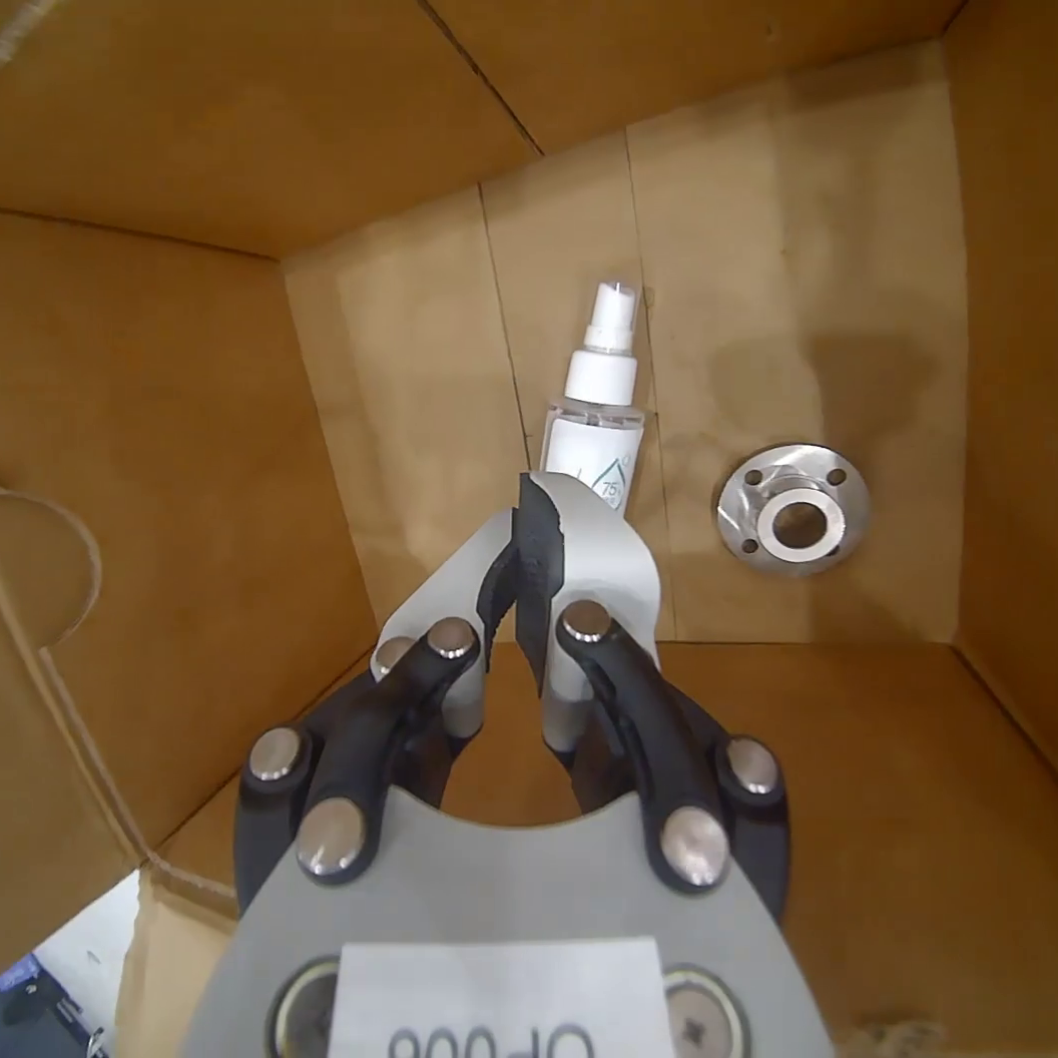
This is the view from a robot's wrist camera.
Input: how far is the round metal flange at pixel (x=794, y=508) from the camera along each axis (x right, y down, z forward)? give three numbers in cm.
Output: (11.2, -0.4, 19.1)
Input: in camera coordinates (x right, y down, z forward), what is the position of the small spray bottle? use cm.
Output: (2.7, -3.3, 17.8)
